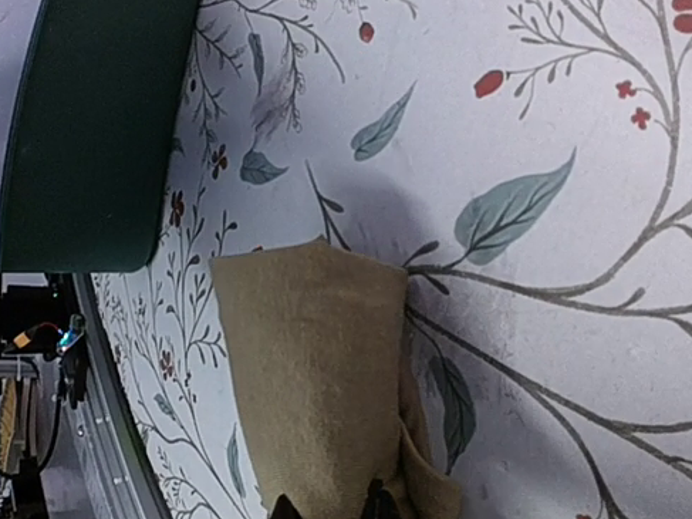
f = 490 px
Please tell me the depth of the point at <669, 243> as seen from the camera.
7.1 centimeters.
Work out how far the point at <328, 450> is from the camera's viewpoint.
8.3 centimeters.
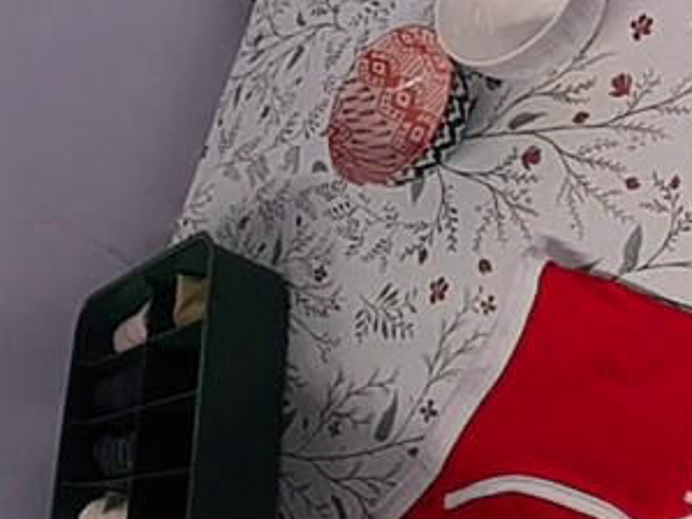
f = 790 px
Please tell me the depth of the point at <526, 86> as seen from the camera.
51.0 centimeters.
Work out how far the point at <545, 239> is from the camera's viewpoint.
46.5 centimeters.
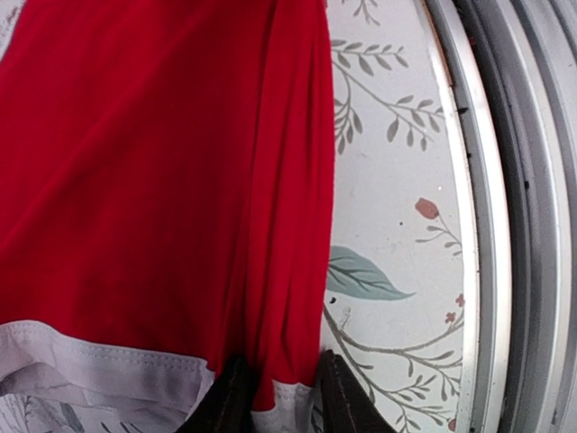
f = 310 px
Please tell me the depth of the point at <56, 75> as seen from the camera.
10.3 centimeters.
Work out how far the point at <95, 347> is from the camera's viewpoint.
9.4 centimeters.
